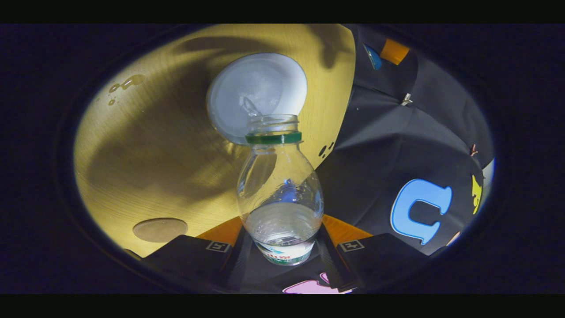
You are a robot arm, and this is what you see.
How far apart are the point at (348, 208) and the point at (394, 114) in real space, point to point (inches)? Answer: Estimated: 18.2 in.
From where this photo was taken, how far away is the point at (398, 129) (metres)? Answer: I'd estimate 0.398 m.
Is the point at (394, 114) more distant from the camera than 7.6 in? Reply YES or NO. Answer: YES
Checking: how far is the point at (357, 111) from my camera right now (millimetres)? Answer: Depth: 518 mm.
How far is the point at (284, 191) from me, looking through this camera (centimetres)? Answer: The camera is 8.8 cm from the point at (284, 191).
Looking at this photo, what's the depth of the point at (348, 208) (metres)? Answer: Estimated at 0.430 m.
